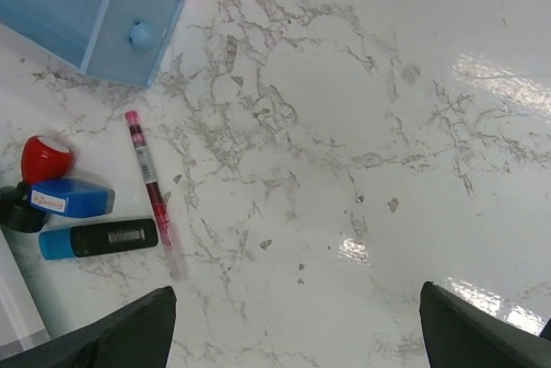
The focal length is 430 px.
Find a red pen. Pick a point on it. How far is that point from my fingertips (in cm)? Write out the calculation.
Where the fingertips would meet: pixel (295, 295), depth ≈ 14.9 cm
Red pen: pixel (168, 234), depth ≈ 35.1 cm
Forward = object depth - fingertip depth = 35.1 - 14.9 = 20.2 cm
Right of the fingertips ≈ -10.6 cm
Down from the fingertips ≈ -2.4 cm
Straight-line distance = √(forward² + right² + down²) = √(20.2² + (-10.6)² + (-2.4)²) = 22.9 cm
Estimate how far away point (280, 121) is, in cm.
32.6
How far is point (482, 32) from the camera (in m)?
0.288
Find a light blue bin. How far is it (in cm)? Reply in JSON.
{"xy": [108, 25], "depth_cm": 26.7}
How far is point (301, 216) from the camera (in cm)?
33.5
